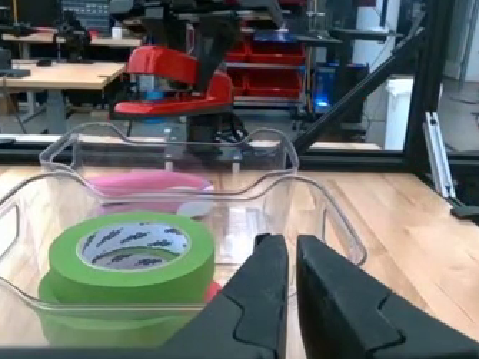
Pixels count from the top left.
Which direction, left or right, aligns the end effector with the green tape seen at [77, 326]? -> Left, no doubt.
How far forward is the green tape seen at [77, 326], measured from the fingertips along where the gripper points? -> The green tape seen at [77, 326]: 0.137 meters.
